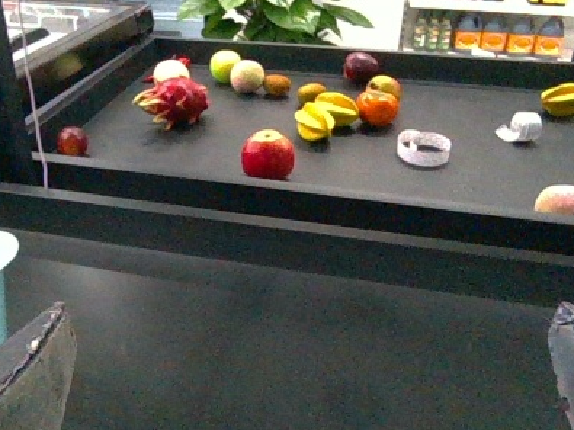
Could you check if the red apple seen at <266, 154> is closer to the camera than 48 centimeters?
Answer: No
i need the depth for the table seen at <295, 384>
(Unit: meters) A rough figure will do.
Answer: I'd say 0.65 meters.
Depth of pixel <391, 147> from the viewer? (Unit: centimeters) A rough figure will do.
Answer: Its depth is about 116 centimeters.
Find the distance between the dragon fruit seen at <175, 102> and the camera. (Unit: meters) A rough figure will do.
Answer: Estimated at 1.19 meters.
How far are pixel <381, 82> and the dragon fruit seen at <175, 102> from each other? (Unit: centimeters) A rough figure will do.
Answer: Roughly 47 centimeters.
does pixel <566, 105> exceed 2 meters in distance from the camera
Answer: No
